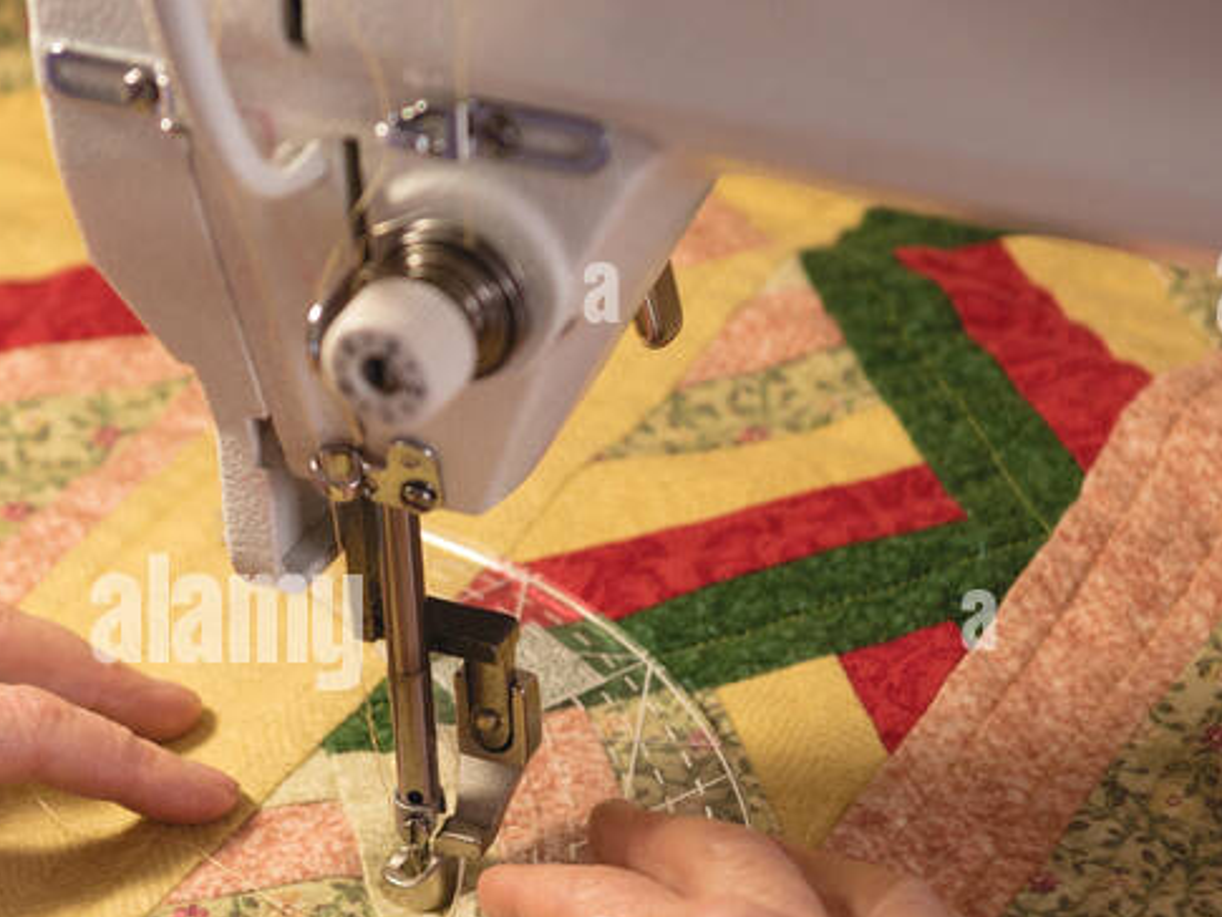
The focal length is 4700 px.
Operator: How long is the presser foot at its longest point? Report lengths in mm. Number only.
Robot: 80
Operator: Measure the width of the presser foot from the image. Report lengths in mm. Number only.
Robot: 23
